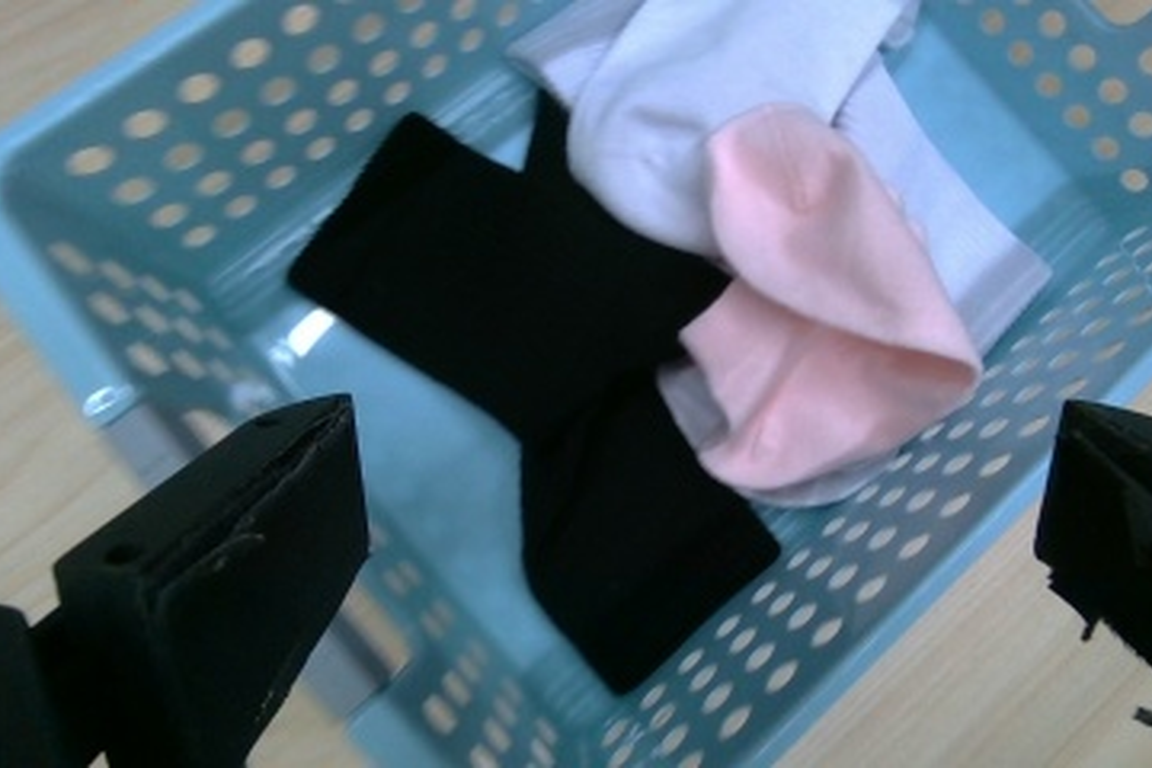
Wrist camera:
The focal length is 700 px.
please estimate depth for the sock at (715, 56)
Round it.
The sock at (715, 56) sits about 22cm away.
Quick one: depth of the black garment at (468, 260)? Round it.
About 23cm.
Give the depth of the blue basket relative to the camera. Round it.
I'd estimate 23cm.
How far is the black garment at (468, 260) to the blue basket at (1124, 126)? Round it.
That's roughly 23cm.
